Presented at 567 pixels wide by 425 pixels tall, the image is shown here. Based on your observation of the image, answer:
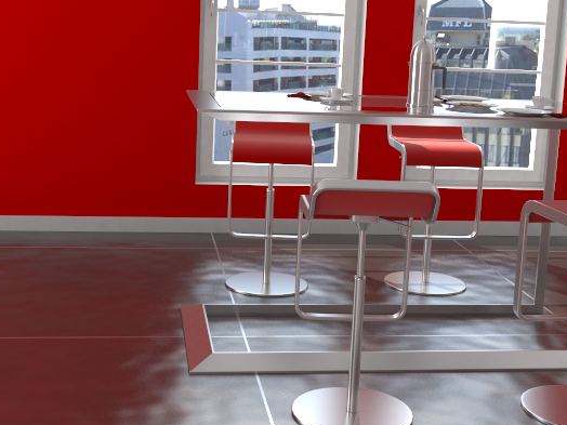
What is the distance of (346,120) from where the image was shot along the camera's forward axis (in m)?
3.56

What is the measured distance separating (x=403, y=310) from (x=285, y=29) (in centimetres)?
284

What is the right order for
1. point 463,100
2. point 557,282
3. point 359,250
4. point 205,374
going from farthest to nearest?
point 557,282, point 463,100, point 205,374, point 359,250

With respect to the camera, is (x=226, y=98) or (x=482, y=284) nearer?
(x=226, y=98)

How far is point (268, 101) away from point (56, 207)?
7.70ft

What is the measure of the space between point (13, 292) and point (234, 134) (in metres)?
1.31

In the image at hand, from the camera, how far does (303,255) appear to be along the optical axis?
17.9ft

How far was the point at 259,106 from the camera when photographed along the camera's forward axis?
3.60m

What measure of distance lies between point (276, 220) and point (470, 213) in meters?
1.25

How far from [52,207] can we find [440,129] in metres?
2.36

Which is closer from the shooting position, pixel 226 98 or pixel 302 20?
pixel 226 98

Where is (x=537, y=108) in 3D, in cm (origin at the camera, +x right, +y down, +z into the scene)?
(103, -42, 389)

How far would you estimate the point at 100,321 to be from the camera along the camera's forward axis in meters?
4.16

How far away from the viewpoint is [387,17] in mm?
5788

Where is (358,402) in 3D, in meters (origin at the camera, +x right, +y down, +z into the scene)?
(0.26, 0.67, 3.41)

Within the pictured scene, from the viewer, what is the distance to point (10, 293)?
14.8ft

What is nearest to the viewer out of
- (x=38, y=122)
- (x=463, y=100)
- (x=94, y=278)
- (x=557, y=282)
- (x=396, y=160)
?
(x=463, y=100)

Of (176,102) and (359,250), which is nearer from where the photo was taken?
(359,250)

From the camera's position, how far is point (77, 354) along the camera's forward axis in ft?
12.4

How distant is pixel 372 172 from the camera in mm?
5977

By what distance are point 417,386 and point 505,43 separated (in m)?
3.13

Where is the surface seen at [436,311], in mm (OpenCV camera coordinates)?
(709, 459, 4480)

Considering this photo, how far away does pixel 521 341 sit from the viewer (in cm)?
417
